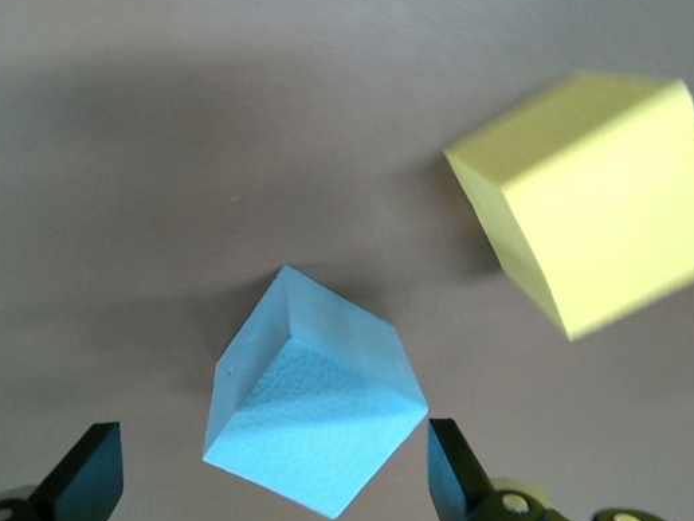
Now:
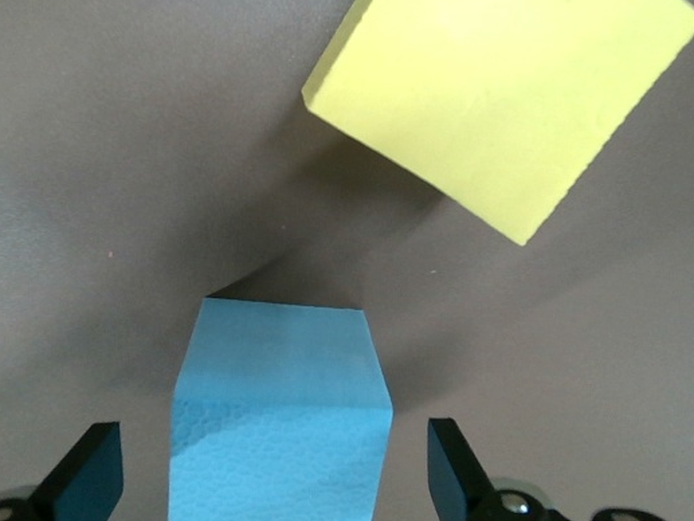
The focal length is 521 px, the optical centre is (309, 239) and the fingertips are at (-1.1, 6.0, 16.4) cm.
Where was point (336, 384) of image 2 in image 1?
[390, 374]
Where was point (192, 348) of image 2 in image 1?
[289, 303]
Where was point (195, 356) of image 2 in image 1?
[296, 311]
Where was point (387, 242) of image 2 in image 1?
[438, 284]
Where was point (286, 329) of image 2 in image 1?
[348, 317]
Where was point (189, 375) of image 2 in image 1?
[297, 324]
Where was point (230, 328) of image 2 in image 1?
[311, 298]
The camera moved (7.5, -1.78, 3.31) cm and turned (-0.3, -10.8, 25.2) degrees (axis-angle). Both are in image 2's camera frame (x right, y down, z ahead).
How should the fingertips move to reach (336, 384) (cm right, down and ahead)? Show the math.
In image 1: (390, 374)
Lens distortion: small
With the camera's turn undone = (390, 374) rotated by (0.3, 10.8, -25.2) degrees = (545, 307)
Shift in x = 545 - 336 = 209 px
Pixels from centre = 545 - 309 = 236 px
Depth = (focal length * move right - pixels from centre * move ahead) / shift = (521 * 7.5 - 236 * 3.31) / 209 = (3907.5 - 781.16) / 209 = 3126.34 / 209 = 15.0 cm
Right of the camera = (x - centre x) * depth / focal length = (336 - 309) * 15.0 / 521 = 0.8 cm
Down from the camera = (y - centre y) * depth / focal length = (384 - 239) * 15.0 / 521 = 4.2 cm
Offset = (right, down, depth) - fingertips = (0.8, 4.2, 15.0) - (-1.1, 6.0, 16.4) = (1.9, -1.8, -1.4) cm
If I closed now, would that point be between the fingertips? no
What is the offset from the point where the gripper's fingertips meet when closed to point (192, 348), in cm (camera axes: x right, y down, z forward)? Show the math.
In image 1: (289, 303)
Lens distortion: small
With the camera's turn undone = (289, 303) rotated by (0.3, 10.8, -25.2) degrees = (414, 282)
Shift in x = 414 - 192 = 222 px
Pixels from centre = 414 - 309 = 105 px
Depth = (focal length * move right - pixels from centre * move ahead) / shift = (521 * 7.5 - 105 * 3.31) / 222 = (3907.5 - 347.55) / 222 = 3559.95 / 222 = 16.0 cm
Right of the camera = (x - centre x) * depth / focal length = (192 - 309) * 16.0 / 521 = -3.6 cm
Down from the camera = (y - centre y) * depth / focal length = (348 - 239) * 16.0 / 521 = 3.3 cm
Offset = (right, down, depth) - fingertips = (-3.6, 3.3, 16.0) - (-1.1, 6.0, 16.4) = (-2.5, -2.7, -0.4) cm
If I closed now, would that point be between the fingertips? no
